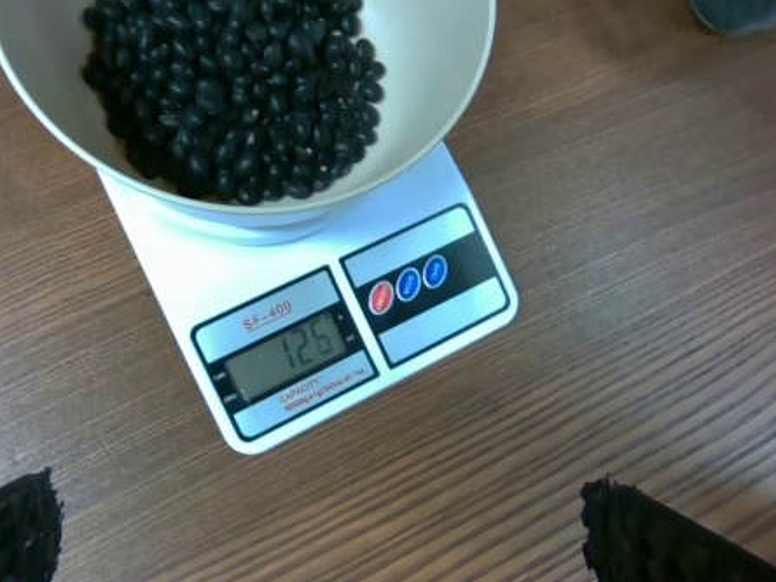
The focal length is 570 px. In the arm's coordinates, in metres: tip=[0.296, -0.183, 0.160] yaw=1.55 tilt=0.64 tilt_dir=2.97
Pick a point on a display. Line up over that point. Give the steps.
Display: pixel (308, 345)
Where the gripper would land: (291, 444)
Gap right in the picture: about 0.006 m
Gap up in the picture: about 0.045 m
Picture right, in the arm's axes = (cos(yaw), sin(yaw)) = (cos(1.55), sin(1.55)) = (0.021, 1.000)
Picture up, in the arm's axes = (-sin(yaw), cos(yaw)) = (-1.000, 0.021)
Move = gap right * picture right + gap up * picture up = 0.006 * (0.021, 1.000) + 0.045 * (-1.000, 0.021) = (-0.045, 0.007) m
Target = tip + move = (0.296, -0.183) + (-0.045, 0.007) = (0.251, -0.176) m
Length of the move = sqrt((-0.045)^2 + 0.007^2) = 0.046 m
Already lined up (within 0.02 m)? 0.046 >= 0.02, so no
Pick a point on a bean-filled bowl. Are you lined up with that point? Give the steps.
Bean-filled bowl: pixel (250, 103)
Where the gripper would land: (291, 444)
Gap right in the picture: about -0.022 m
Gap up in the picture: about 0.142 m
Picture right, in the arm's axes = (cos(yaw), sin(yaw)) = (cos(1.55), sin(1.55)) = (0.021, 1.000)
Picture up, in the arm's axes = (-sin(yaw), cos(yaw)) = (-1.000, 0.021)
Move = gap right * picture right + gap up * picture up = -0.022 * (0.021, 1.000) + 0.142 * (-1.000, 0.021) = (-0.142, -0.019) m
Target = tip + move = (0.296, -0.183) + (-0.142, -0.019) = (0.154, -0.202) m
Length of the move = sqrt((-0.142)^2 + (-0.019)^2) = 0.143 m
Lined up (within 0.02 m)? 0.143 >= 0.02, so no
